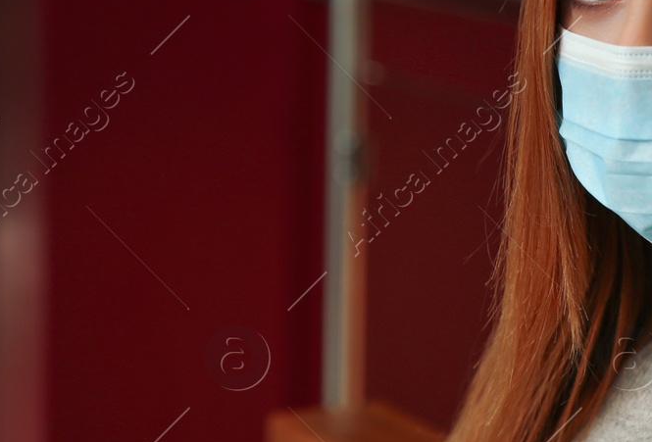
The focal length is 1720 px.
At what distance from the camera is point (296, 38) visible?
2625 millimetres

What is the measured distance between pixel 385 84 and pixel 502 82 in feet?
0.97

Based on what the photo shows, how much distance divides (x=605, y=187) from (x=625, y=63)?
0.10 meters

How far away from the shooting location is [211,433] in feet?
8.72

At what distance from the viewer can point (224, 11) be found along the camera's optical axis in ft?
8.41

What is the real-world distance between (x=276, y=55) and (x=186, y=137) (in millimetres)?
189

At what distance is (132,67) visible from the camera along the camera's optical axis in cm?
255

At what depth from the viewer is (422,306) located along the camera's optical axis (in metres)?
2.39

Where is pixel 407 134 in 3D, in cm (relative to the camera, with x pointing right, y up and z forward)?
(11, 12, 241)

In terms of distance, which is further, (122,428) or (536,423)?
(122,428)

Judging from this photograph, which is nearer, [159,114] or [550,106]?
[550,106]

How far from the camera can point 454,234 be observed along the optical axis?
228 centimetres

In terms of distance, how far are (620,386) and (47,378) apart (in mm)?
1497

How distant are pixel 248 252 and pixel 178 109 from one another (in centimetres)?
25

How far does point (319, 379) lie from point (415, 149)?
493mm

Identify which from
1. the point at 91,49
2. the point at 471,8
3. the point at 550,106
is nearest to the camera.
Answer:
the point at 550,106

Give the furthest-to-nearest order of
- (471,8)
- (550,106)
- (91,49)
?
(91,49) > (471,8) > (550,106)

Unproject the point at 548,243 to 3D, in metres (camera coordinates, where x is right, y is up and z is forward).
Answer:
(0.17, -0.02, 1.28)

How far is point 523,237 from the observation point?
1.30 m

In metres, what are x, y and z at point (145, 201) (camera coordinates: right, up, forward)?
(-0.27, 0.03, 2.58)

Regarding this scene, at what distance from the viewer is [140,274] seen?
259cm

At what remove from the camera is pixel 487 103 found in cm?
214
